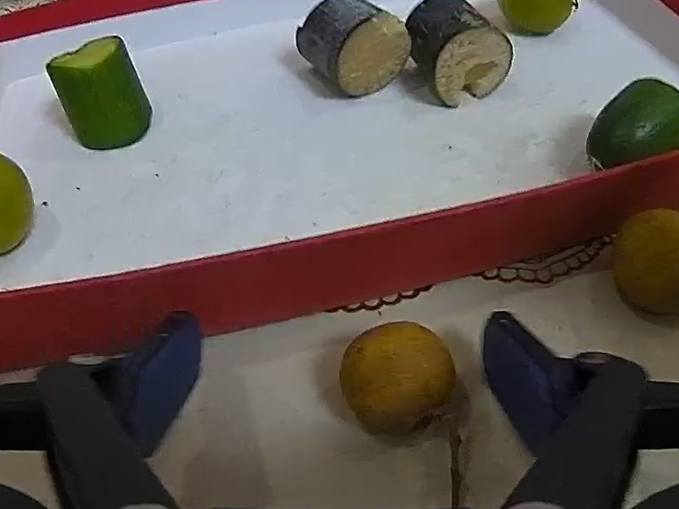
If the green half fruit at pixel x=643, y=122 were slid straight toward the small yellow-brown fruit at pixel x=398, y=377, would it move left or right across the image?
left

Compared with the small yellow-brown fruit at pixel x=398, y=377, does the green half fruit at pixel x=643, y=122 have more room between it and the photo's top edge?
no

If the green half fruit at pixel x=643, y=122 were pushed directly toward the centre of the photo, which way would it move in the image, right or left?
left

If the image is revealed gradually from the bottom up, which of the small yellow-brown fruit at pixel x=398, y=377 or the green half fruit at pixel x=643, y=122 appears first?
the small yellow-brown fruit

